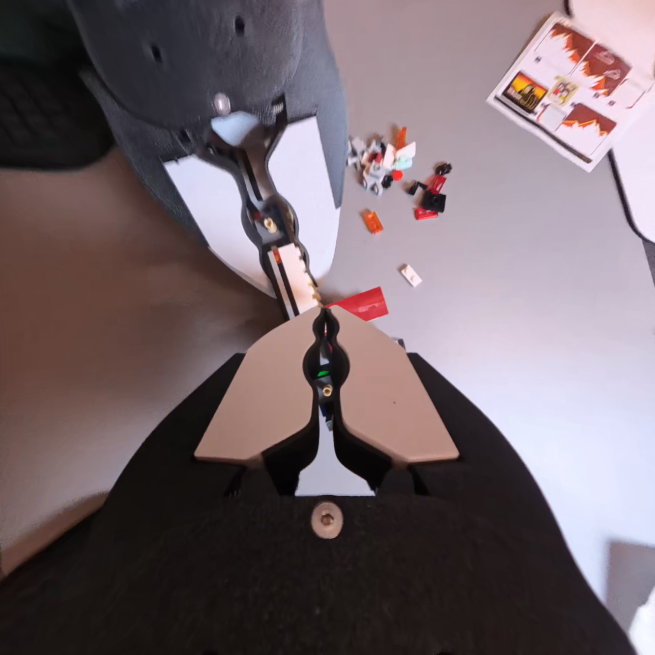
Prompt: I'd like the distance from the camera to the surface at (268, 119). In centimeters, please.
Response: 11.3 cm

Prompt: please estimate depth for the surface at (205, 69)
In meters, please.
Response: 0.098 m

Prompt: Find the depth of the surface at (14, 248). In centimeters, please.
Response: 23.5 cm

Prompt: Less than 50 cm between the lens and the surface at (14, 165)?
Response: yes

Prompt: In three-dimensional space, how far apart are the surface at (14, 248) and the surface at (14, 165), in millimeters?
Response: 70 mm

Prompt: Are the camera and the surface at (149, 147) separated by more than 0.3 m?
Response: no

